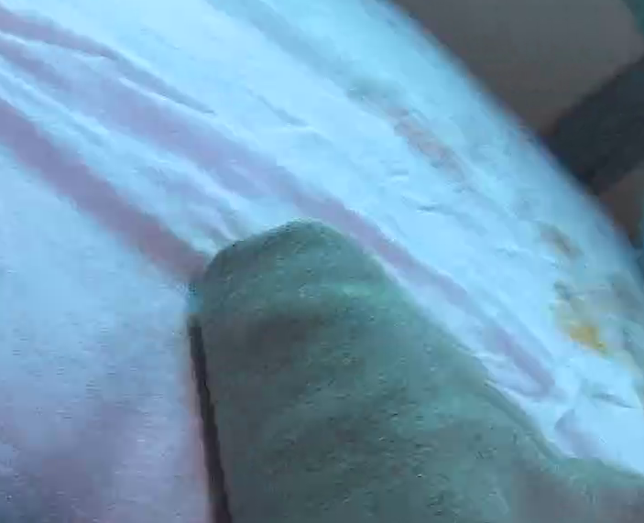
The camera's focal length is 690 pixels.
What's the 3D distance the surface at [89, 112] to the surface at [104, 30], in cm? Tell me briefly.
7.1 cm or so.
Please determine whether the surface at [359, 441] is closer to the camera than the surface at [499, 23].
yes
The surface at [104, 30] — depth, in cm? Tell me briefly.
About 27.8 cm from the camera.
